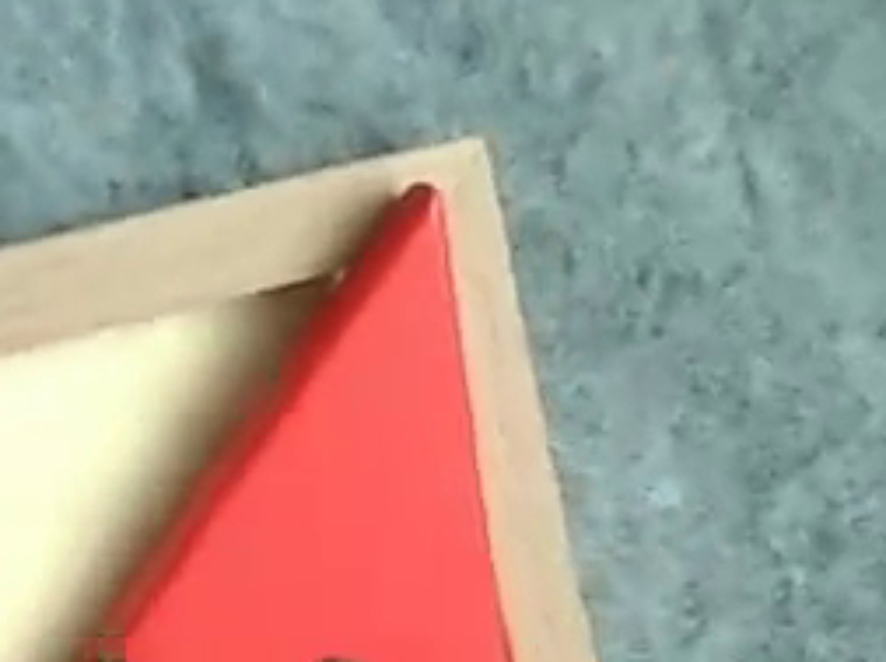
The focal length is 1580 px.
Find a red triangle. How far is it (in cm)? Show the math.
Position in the image: (341, 523)
Opposite edges: (154, 568), (486, 514)
Apparent size = √((486 - 154)² + (568 - 514)²) = 336 px
Real size ≈ 3.5 cm
Distance from the camera = focal length × real size / apparent size = 1580 × 3.5 / 336 = 16.5 cm
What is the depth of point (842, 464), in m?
0.186
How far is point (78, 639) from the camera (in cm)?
16.5
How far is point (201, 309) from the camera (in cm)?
16.2
